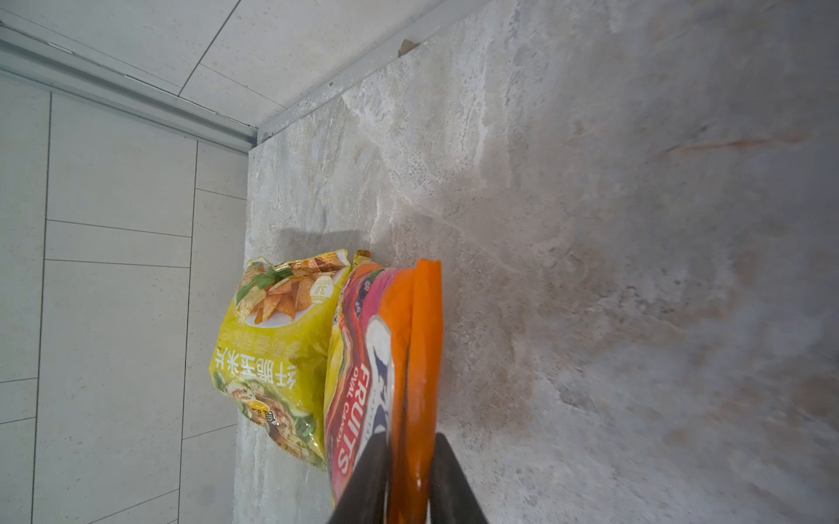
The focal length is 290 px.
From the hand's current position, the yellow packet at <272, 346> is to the left.
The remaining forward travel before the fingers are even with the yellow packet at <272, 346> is 7 cm.
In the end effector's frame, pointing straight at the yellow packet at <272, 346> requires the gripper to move down.
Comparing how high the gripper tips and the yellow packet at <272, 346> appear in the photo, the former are lower.
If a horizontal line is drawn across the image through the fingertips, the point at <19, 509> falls below it.
